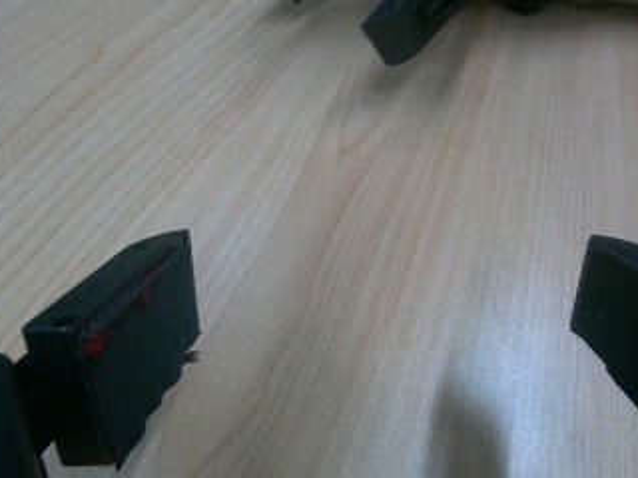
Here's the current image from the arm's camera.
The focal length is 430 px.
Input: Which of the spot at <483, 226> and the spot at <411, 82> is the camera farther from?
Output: The spot at <411, 82>.
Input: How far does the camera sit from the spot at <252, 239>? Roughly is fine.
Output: Approx. 15 cm.
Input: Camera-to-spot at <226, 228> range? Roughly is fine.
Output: Approx. 15 cm.
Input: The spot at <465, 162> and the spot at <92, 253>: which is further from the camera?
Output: The spot at <465, 162>.
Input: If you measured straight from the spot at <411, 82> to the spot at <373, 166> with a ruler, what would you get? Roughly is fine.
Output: Approx. 6 cm.
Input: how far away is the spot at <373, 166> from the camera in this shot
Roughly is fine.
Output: Approx. 17 cm.
